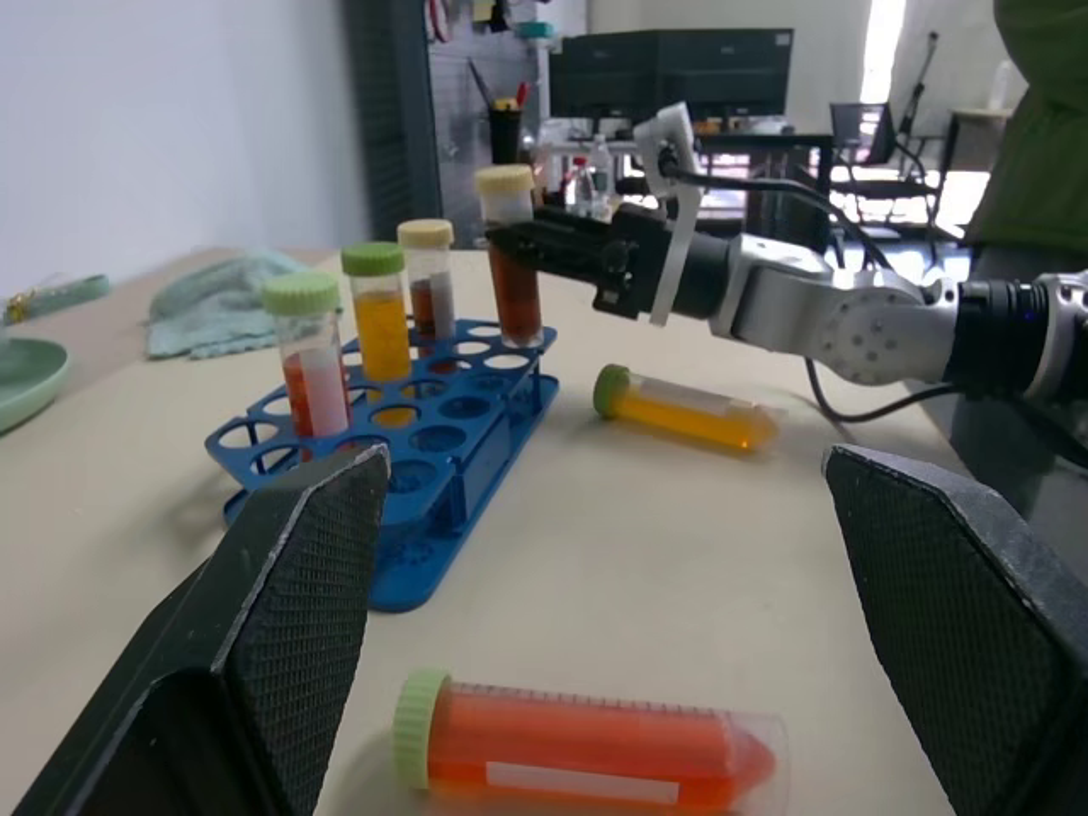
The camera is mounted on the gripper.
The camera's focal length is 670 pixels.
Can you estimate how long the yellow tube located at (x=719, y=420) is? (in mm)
111 mm
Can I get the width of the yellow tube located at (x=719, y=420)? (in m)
0.027 m
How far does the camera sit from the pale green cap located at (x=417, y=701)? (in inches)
7.8 in
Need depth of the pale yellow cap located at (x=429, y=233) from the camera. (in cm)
41.8 cm
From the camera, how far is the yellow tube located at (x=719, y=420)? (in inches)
15.3 in
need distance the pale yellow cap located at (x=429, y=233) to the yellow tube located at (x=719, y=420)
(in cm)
21.1 cm
